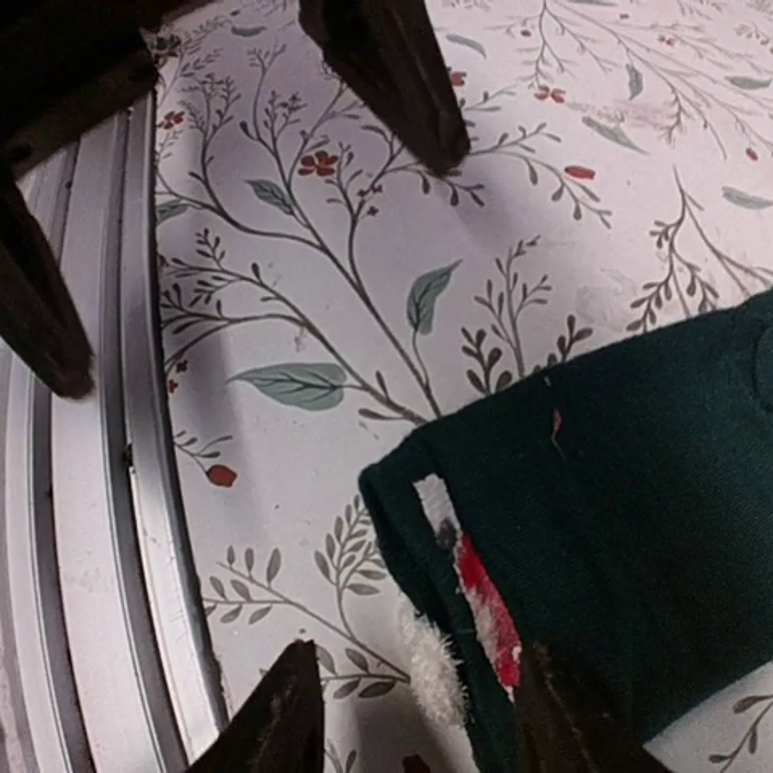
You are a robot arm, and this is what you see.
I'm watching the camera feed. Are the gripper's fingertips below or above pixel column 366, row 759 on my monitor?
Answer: In the 2D image, the gripper's fingertips are above pixel column 366, row 759.
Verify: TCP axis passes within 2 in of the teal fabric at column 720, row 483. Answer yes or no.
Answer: No.
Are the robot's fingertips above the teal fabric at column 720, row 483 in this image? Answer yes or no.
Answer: No.
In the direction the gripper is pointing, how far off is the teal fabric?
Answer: Something like 1.1 in.
